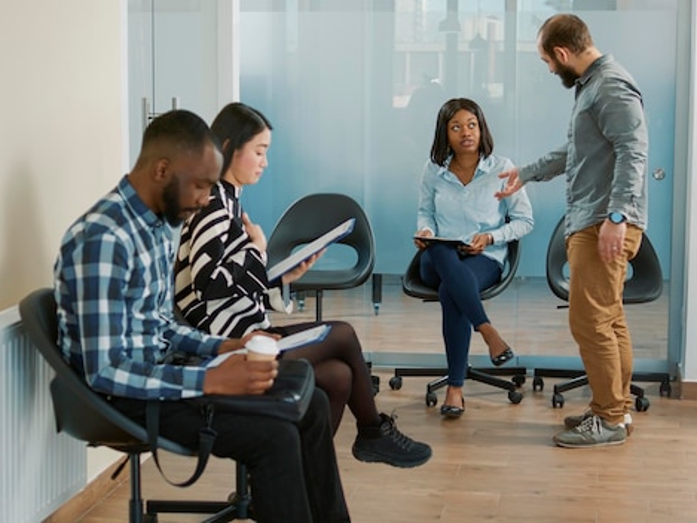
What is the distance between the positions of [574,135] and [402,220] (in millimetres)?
1684

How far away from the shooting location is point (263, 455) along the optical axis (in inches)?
122

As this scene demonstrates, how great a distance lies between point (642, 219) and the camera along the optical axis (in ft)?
16.1

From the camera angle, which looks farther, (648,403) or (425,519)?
(648,403)

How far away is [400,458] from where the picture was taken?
393 cm

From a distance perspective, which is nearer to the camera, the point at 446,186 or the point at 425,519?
the point at 425,519

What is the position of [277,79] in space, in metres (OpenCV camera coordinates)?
(-0.35, -0.90, 6.51)

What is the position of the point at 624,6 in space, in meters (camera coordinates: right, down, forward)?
(1.29, -1.19, 6.17)

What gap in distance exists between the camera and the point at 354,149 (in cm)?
652

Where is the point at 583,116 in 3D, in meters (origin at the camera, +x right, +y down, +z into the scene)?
(0.88, -0.54, 4.93)

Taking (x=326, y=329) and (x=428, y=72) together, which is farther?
(x=428, y=72)

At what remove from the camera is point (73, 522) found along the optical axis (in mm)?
3966

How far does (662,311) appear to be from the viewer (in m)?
6.25

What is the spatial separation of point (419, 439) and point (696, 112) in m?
1.91

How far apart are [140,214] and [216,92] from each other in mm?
3310

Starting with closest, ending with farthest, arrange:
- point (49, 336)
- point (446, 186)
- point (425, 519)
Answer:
point (49, 336) → point (425, 519) → point (446, 186)

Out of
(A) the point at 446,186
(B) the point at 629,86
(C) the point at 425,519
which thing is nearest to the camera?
(C) the point at 425,519

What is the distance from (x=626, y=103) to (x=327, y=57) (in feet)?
6.73

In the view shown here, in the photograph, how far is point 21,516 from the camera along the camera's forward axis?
3376mm

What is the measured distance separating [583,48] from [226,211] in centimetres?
182

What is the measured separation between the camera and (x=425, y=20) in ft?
21.0

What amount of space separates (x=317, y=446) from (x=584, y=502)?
125 centimetres

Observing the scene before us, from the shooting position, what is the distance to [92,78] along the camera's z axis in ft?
13.5
